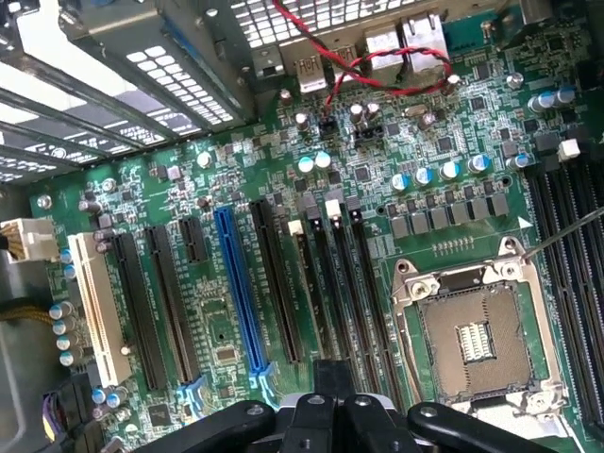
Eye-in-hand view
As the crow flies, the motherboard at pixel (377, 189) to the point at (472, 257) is 2.4 inches.
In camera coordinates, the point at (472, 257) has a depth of 7.8 inches.
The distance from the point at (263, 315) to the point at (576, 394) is 6.8 inches.
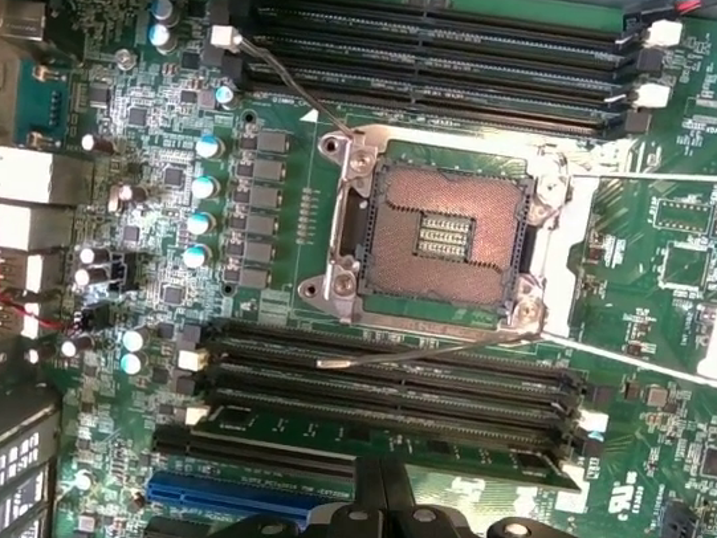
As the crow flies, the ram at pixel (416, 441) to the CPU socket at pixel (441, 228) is 3.2 inches.
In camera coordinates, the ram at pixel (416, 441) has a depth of 7.9 inches.
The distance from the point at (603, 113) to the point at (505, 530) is 6.2 inches.
